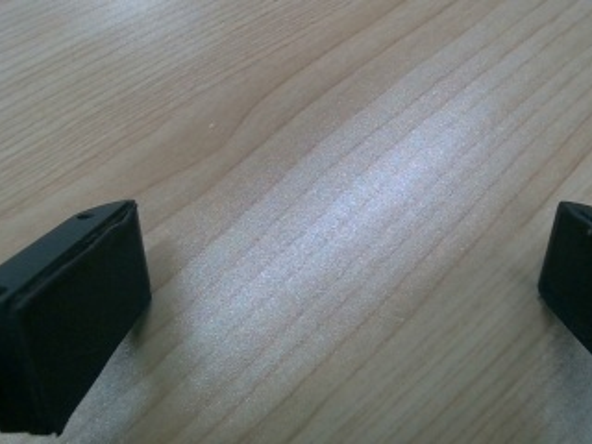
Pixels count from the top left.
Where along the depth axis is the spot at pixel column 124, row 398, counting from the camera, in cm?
8.7 cm
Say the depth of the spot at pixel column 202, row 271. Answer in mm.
98 mm
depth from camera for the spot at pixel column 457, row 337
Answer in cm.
9.0 cm
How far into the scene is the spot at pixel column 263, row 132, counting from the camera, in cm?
11.3 cm
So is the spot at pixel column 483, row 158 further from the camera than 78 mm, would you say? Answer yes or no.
Yes
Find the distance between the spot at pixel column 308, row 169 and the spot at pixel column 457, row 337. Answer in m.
0.056 m
